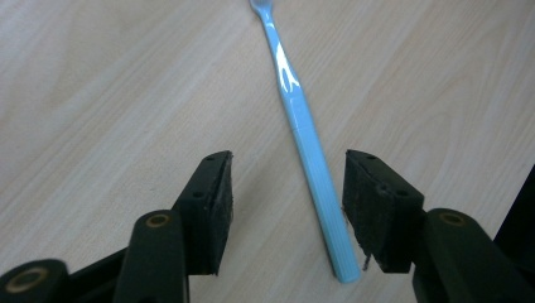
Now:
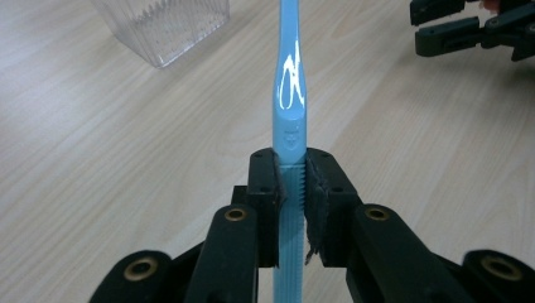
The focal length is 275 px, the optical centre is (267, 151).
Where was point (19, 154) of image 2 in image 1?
out of view
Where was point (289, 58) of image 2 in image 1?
moved
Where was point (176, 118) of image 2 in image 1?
out of view
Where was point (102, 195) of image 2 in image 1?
out of view
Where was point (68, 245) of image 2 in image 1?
out of view
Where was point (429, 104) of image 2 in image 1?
out of view
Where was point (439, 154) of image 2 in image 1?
[411, 6]
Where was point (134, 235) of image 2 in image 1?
[6, 93]
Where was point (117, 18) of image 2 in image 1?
out of view
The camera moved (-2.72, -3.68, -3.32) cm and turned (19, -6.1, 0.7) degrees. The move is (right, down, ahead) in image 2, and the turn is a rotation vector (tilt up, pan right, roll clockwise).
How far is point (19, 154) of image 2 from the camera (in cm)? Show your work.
In image 1: out of view, so can't triangulate
Depth ~ 21.9 cm
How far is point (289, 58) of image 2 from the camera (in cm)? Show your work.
In image 1: it moved, so can't triangulate
Depth ~ 8.3 cm
